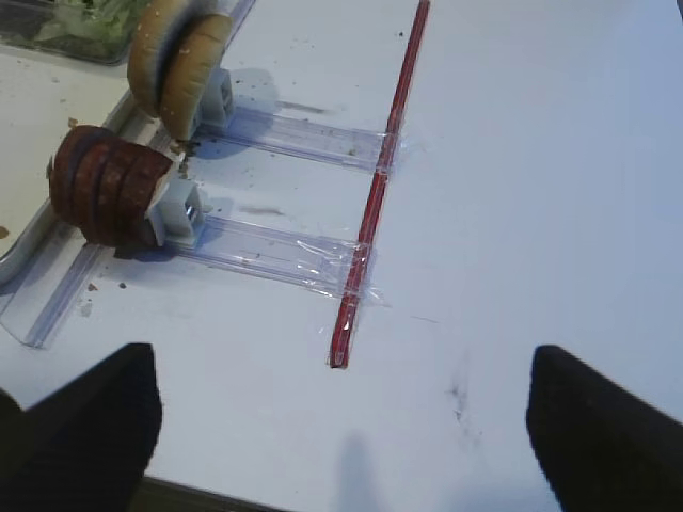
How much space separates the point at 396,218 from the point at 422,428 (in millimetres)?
139

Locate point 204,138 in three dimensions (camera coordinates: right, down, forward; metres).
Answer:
(-0.103, -0.075, 0.384)

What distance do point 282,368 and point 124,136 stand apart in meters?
0.209

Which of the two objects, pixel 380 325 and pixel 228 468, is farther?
pixel 380 325

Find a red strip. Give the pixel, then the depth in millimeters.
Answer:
[379,176], 375 millimeters

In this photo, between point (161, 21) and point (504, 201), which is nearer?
point (161, 21)

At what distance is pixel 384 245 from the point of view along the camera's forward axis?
0.340 m

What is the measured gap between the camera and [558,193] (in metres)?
0.377

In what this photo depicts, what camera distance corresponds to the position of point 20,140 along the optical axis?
0.358m

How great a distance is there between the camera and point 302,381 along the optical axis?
0.282m

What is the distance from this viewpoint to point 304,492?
0.252 m

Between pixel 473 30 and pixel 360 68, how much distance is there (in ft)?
0.400

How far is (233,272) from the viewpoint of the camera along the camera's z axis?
0.321 metres

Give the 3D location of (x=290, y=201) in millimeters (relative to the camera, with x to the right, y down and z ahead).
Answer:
(-37, -27, 357)

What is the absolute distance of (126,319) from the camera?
0.973 feet

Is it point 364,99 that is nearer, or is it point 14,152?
point 14,152

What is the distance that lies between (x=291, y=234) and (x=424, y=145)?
0.129 m

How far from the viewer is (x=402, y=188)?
0.370m
